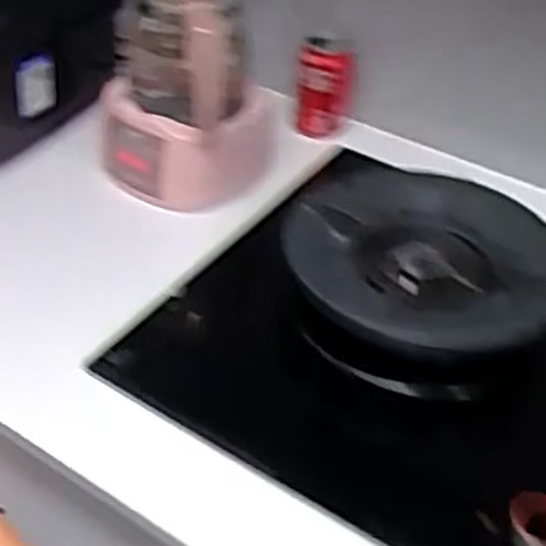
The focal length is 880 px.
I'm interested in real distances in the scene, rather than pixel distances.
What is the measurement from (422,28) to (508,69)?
12.5cm

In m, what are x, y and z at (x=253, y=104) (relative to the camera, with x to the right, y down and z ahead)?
(-0.022, -0.186, 0.971)

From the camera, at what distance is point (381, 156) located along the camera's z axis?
1.03 metres

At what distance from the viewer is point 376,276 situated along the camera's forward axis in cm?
81.0

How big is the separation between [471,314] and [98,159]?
431 mm

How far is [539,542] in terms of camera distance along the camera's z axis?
62.5 cm

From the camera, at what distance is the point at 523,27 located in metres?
1.12

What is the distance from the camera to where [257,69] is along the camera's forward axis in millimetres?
1031

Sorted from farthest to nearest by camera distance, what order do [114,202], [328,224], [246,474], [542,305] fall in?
[114,202] > [328,224] > [542,305] > [246,474]

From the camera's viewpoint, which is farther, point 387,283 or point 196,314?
point 196,314

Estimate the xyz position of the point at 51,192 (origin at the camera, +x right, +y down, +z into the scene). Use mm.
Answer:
(-242, -88, 952)

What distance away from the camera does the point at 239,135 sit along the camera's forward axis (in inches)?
35.49

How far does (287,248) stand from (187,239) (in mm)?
151

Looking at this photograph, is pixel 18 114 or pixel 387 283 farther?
pixel 18 114

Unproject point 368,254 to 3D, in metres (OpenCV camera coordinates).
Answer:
(0.089, -0.017, 0.836)

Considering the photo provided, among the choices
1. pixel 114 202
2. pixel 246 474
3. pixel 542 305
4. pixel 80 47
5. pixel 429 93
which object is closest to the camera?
pixel 246 474

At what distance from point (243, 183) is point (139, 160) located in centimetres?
11.6

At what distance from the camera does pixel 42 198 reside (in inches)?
37.44

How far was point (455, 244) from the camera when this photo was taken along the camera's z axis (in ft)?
2.75

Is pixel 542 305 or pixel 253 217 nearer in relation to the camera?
pixel 542 305

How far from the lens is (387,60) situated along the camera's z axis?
122.2cm

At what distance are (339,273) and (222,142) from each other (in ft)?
0.66

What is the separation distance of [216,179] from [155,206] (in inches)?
3.07
